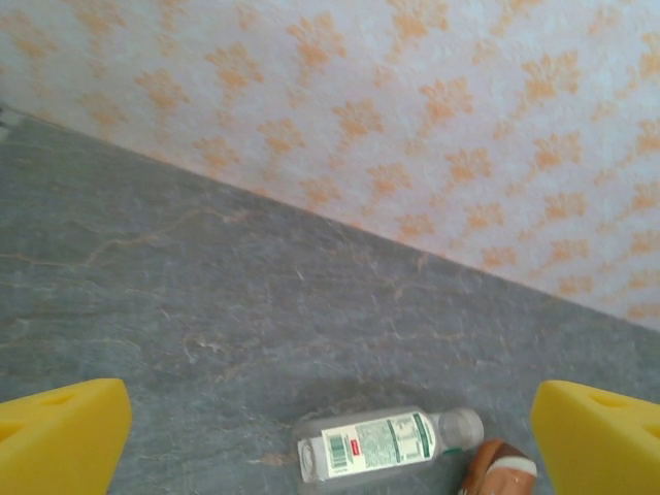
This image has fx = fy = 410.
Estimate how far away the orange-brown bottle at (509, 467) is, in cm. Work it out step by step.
Real size ≈ 6.4 cm
Edges: (470, 467), (535, 467)
Size in the image = 535 - 470 = 65 px
Depth = focal length × real size / size in the image = 410 × 6.4 / 65 = 40.4 cm
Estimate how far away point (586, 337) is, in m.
0.630
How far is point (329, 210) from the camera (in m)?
0.567
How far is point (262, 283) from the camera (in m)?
0.482
